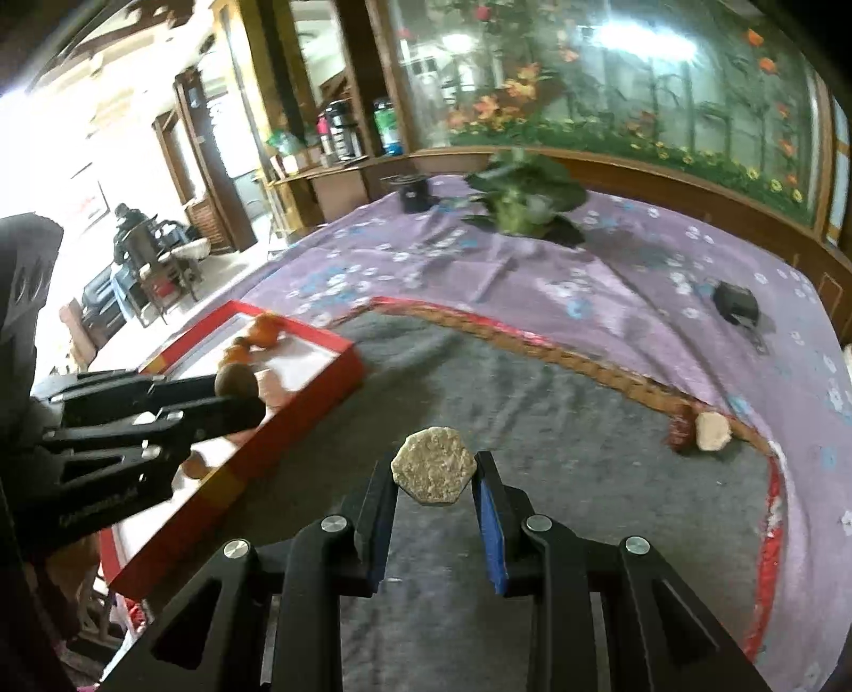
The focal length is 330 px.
Prompt: For the brown fruit at [235, 378] to reach the location of the pale hexagonal chunk at [433, 467], what distances along the camera's left/right, up/down and forward/back are needed? Answer in cm.
Response: 9.4 centimetres right / 2.8 centimetres down / 3.5 centimetres back.

Prompt: I'm curious, is the pale hexagonal chunk narrower than 4 centimetres?
Response: Yes.

